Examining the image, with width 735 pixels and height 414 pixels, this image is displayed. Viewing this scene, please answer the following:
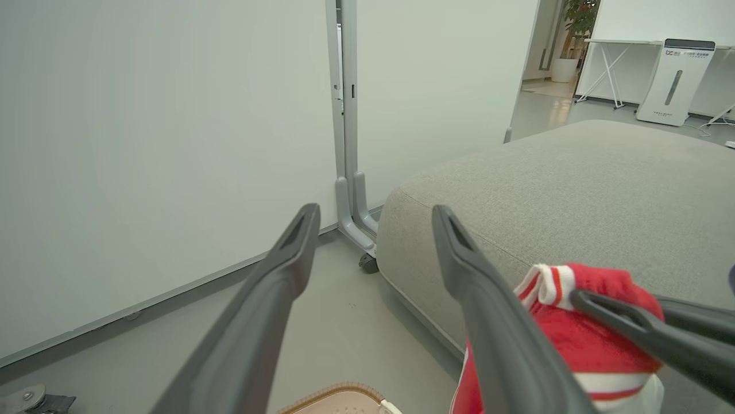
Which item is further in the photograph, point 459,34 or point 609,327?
point 459,34

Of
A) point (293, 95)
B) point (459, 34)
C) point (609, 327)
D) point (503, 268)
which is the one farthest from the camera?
point (459, 34)

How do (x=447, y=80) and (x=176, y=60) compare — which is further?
(x=447, y=80)

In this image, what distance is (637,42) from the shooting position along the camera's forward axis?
259.2cm

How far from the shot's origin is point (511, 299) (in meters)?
0.068

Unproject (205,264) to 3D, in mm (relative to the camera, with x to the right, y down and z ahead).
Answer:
(-407, 165, 701)

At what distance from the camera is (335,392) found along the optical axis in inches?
16.15

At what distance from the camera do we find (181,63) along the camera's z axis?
52.2 cm

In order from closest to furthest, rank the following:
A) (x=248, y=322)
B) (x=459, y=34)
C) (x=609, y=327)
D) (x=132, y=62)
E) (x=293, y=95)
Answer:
(x=248, y=322)
(x=609, y=327)
(x=132, y=62)
(x=293, y=95)
(x=459, y=34)

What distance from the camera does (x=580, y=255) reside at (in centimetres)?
37.5

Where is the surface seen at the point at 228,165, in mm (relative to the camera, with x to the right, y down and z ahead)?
(-321, -78, 647)

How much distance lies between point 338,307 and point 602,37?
152.57 inches

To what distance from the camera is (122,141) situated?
1.669ft

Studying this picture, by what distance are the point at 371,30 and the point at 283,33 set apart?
9.72 inches

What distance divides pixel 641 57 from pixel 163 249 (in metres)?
4.078

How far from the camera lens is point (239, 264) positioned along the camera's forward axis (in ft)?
2.490

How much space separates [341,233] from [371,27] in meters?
0.644

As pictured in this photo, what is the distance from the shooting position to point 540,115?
2.675 metres

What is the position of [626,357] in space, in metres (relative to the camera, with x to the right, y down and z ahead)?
(0.115, 0.071, 0.120)

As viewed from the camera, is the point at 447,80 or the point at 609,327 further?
the point at 447,80

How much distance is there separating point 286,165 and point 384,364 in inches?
20.68

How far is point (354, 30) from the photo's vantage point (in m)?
0.715

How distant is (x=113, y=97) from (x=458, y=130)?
104.9 cm
